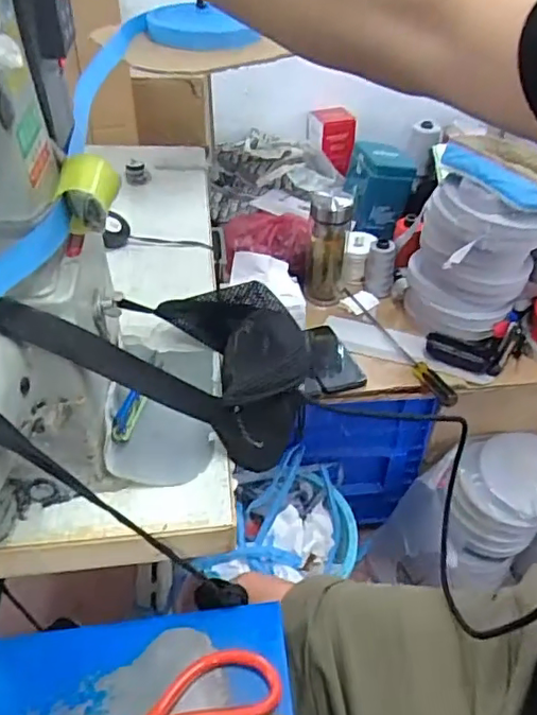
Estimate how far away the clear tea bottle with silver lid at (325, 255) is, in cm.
115.5
